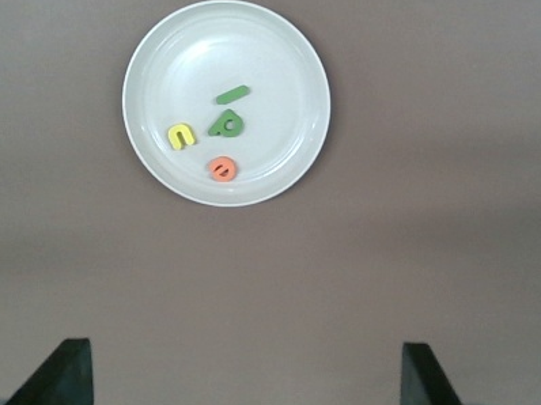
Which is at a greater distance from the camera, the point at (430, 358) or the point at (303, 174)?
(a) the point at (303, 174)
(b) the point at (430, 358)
a

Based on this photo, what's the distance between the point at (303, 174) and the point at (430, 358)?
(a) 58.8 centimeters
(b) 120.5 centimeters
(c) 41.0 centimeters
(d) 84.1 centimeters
c

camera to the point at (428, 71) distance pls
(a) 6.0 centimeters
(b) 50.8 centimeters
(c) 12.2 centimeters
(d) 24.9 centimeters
b

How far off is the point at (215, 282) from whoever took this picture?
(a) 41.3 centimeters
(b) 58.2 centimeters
b

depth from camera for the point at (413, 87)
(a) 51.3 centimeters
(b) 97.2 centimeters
a

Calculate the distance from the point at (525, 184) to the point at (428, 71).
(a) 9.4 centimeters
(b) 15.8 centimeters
b

